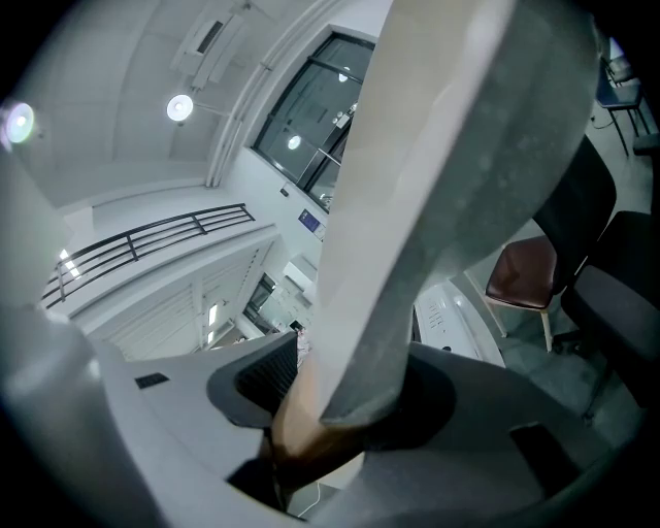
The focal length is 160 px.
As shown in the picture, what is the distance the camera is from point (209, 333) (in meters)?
4.18

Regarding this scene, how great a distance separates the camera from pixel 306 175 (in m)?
2.88

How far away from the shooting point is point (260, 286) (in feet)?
15.98

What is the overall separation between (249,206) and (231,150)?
1.44 metres

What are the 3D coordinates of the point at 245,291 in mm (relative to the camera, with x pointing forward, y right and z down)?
(4790, -2821, 1049)

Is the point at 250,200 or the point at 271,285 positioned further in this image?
the point at 271,285

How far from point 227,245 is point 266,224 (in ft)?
3.50

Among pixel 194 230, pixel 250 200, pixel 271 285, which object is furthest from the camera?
pixel 271 285

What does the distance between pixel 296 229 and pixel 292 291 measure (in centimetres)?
142.7

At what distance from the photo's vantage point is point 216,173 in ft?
10.20

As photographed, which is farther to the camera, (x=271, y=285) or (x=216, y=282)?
(x=271, y=285)

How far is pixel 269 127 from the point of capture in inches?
109.26

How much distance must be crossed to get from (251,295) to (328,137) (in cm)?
514.9

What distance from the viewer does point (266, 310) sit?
16.386 ft

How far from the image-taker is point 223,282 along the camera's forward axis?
3349mm

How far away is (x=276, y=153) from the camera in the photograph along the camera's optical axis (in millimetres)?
2987

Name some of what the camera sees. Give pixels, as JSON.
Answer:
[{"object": "handle", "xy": [304, 428]}]

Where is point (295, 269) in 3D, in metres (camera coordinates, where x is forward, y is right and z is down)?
(3.231, -0.742, 0.207)
